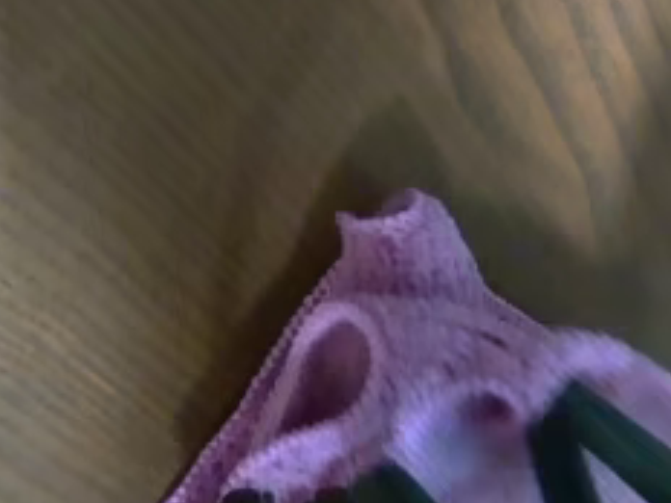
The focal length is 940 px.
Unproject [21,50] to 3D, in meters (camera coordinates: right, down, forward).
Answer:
(-0.058, -0.037, 0.169)

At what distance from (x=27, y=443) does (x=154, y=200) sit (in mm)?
59

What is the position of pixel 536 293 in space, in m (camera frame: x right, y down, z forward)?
(0.055, 0.011, 0.265)

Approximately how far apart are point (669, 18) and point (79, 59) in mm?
161

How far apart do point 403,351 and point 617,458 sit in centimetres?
4.8

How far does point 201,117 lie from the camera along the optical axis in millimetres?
193

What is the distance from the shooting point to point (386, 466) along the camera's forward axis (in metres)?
0.166

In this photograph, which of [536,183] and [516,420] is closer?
[516,420]

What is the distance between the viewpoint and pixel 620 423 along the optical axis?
0.635 ft

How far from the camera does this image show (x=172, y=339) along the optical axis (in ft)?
0.683

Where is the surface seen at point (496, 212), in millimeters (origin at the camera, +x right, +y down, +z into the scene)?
(41, -10, 246)

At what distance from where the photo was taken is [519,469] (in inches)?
8.08

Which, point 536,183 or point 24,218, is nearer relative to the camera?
point 24,218

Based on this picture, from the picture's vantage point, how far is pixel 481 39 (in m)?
0.224

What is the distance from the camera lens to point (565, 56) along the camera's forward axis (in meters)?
0.240

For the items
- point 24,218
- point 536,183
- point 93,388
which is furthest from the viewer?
point 536,183

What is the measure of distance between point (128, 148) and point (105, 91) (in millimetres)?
13

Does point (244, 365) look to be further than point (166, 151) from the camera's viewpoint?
Yes

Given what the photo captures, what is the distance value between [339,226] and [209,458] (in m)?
0.062

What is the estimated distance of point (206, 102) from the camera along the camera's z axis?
0.632 feet

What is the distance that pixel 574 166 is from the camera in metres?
0.255

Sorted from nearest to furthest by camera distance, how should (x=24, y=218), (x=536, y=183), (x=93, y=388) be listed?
1. (x=24, y=218)
2. (x=93, y=388)
3. (x=536, y=183)
